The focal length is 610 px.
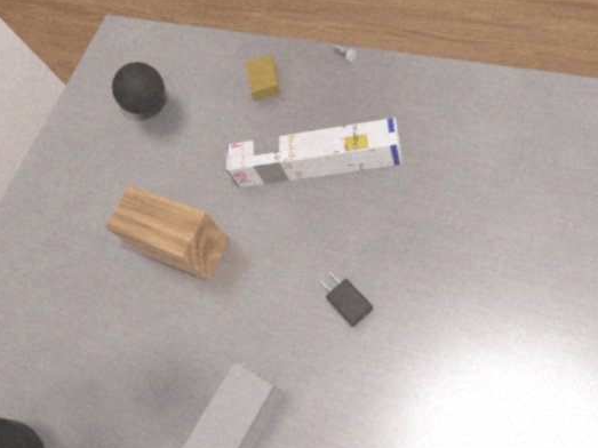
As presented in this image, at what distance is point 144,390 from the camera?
64.2 cm

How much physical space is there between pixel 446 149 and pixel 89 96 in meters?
0.494

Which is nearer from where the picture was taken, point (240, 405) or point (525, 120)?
point (240, 405)

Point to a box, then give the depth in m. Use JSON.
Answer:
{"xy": [315, 153], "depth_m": 0.656}

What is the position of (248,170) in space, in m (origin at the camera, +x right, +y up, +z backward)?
(-0.056, 0.060, -0.679)

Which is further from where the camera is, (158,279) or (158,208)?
(158,279)

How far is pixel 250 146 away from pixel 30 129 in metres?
0.699

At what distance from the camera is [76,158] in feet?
2.623

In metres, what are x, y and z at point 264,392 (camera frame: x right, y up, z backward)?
(-0.032, -0.157, -0.569)

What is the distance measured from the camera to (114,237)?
73.2 centimetres

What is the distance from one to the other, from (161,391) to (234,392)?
10.5 cm

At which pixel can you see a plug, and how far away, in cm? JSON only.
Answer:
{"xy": [349, 302], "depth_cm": 60.9}

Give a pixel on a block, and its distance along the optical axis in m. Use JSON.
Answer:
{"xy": [263, 78], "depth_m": 0.750}

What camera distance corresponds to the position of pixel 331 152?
25.67 inches

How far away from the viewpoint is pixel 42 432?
0.652 meters

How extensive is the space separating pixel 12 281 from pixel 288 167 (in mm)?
374

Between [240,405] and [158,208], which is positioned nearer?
[240,405]

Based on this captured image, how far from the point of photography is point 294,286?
648mm

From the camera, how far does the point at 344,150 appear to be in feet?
2.129

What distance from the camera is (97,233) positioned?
741 mm
